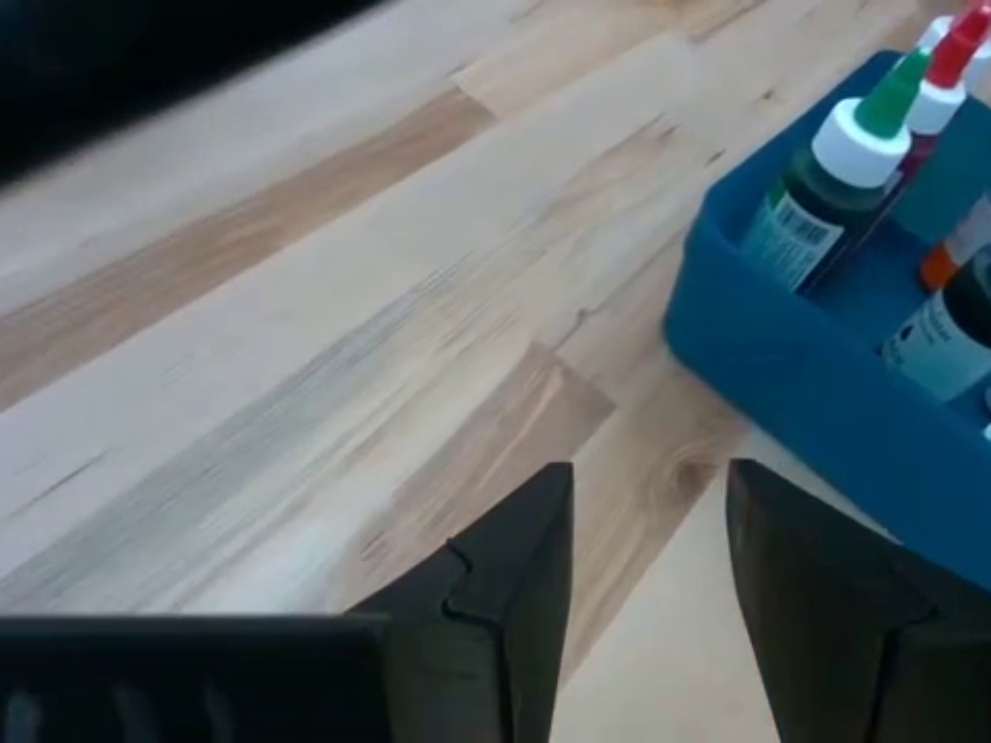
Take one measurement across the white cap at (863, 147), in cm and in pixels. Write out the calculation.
True span: about 2.8 cm
Opposite edges: (824, 124), (896, 167)
Span in pixels = sqrt((896 - 824)^2 + (167 - 124)^2) = 84 px
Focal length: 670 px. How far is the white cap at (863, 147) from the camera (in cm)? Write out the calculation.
Distance = focal length * true span / span in pixels = 670 * 2.8 / 84 = 22.3 cm
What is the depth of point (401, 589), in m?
0.065
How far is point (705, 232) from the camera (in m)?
0.227
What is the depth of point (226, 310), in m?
0.232
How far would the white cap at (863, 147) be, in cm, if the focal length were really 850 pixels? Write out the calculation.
Distance = focal length * true span / span in pixels = 850 * 2.8 / 84 = 28.3 cm
